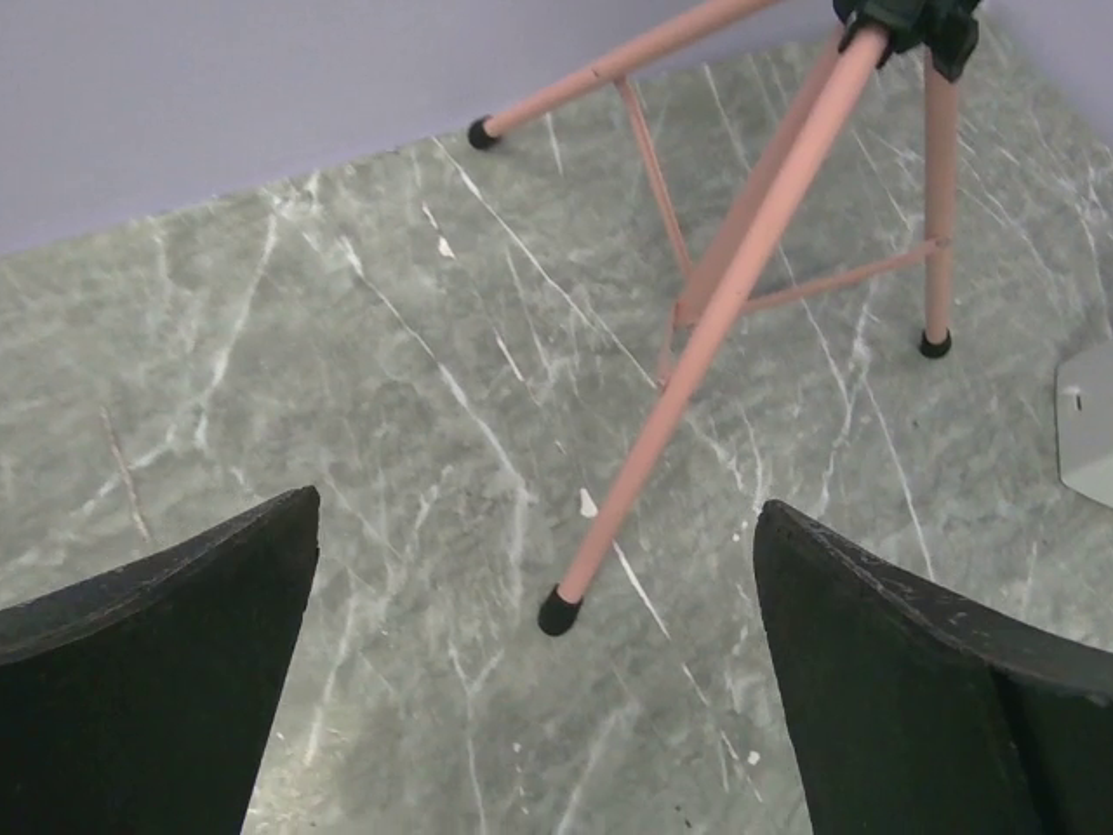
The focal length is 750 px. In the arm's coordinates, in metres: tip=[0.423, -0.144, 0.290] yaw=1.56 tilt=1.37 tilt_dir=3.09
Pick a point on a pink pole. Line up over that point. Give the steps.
Pink pole: at (809, 148)
Spot straight below the gripper: (462, 694)
Error right in the image: about 0.101 m
Error up in the image: about 0.162 m
Image right, in the arm's axes = (cos(yaw), sin(yaw)) = (cos(1.56), sin(1.56)) = (0.011, 1.000)
Image up, in the arm's axes = (-sin(yaw), cos(yaw)) = (-1.000, 0.011)
Move = error right * image right + error up * image up = 0.101 * (0.011, 1.000) + 0.162 * (-1.000, 0.011) = (-0.161, 0.103) m
New position = tip + move = (0.423, -0.144) + (-0.161, 0.103) = (0.262, -0.041) m
Distance to move = sqrt((-0.161)^2 + 0.103^2) = 0.191 m
Lined up before moving (within 0.02 m)? 0.191 >= 0.02, so no
